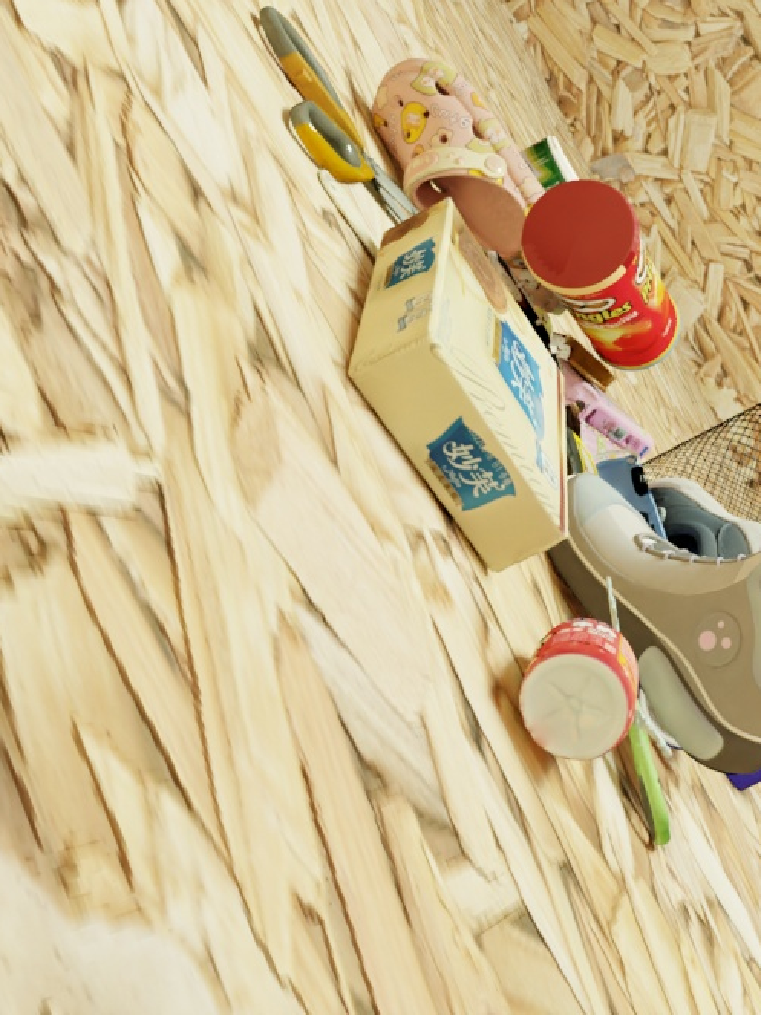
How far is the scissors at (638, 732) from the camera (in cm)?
85.0
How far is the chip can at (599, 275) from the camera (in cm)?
110.2
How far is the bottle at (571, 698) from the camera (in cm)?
77.0
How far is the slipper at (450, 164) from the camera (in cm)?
110.3
